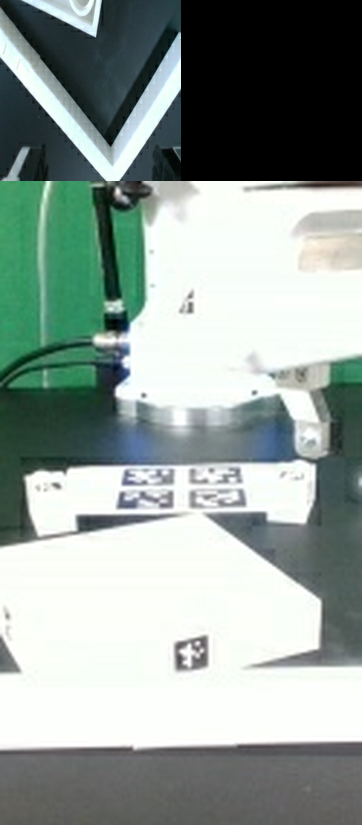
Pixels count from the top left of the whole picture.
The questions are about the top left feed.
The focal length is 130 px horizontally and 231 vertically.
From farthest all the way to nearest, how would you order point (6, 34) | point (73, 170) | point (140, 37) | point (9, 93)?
1. point (73, 170)
2. point (9, 93)
3. point (140, 37)
4. point (6, 34)

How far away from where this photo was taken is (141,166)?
0.243 metres

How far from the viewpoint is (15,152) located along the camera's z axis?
0.790 ft

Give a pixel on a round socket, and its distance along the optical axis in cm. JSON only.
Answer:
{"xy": [81, 11], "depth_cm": 15.5}

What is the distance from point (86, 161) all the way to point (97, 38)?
5.18 inches

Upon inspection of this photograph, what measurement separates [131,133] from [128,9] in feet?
0.343

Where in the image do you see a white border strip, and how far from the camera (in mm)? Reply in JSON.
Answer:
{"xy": [56, 97], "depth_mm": 185}

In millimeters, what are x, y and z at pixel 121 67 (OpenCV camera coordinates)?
(47, -19, 201)

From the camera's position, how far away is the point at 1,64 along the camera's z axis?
205mm

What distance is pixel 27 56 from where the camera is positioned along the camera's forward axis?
0.178 meters

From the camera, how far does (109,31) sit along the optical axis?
19.0 cm

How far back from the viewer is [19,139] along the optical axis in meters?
0.234

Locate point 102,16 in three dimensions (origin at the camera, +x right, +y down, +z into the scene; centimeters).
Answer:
(1.5, -5.9, 18.6)

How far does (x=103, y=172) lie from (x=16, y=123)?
0.159 metres

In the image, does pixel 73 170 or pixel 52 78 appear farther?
pixel 73 170

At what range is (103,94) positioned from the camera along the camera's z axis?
0.212 meters

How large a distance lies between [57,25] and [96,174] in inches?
6.63

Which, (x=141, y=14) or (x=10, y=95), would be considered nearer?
(x=141, y=14)

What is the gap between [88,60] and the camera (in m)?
0.200
